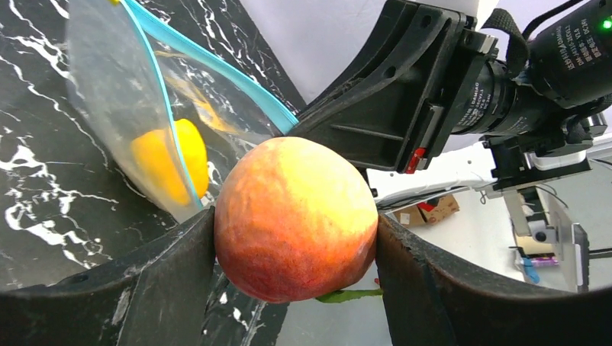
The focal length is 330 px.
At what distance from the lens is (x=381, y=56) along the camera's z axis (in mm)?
209

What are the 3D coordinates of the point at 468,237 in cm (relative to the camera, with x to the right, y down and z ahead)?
(138.7, 55.0, 281.2)

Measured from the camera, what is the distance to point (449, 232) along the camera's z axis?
2966mm

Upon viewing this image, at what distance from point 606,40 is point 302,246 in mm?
207

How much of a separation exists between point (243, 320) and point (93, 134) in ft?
0.945

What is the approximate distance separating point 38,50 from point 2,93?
0.197ft

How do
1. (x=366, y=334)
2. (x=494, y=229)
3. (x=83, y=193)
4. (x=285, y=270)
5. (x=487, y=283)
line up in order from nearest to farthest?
1. (x=487, y=283)
2. (x=285, y=270)
3. (x=83, y=193)
4. (x=366, y=334)
5. (x=494, y=229)

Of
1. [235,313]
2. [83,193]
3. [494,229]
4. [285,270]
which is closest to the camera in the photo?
[285,270]

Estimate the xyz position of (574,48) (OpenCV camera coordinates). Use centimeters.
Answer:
(15.8, -7.4, 19.6)

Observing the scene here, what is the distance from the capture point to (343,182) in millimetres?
122

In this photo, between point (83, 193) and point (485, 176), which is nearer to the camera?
point (83, 193)

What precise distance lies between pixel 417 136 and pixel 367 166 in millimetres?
37

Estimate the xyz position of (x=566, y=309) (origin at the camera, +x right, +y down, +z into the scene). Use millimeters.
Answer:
(35, 18, 44)

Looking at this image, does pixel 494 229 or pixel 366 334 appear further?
pixel 494 229

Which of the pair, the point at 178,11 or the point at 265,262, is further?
the point at 178,11

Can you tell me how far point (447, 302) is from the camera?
0.074 meters

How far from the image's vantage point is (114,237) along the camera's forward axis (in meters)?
0.326

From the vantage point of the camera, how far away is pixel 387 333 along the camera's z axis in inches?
29.88

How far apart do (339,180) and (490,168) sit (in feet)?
1.546

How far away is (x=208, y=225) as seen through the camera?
5.11 inches

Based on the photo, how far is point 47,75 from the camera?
0.316m

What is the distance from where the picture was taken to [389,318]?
0.394 feet

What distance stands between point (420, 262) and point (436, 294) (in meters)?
0.012
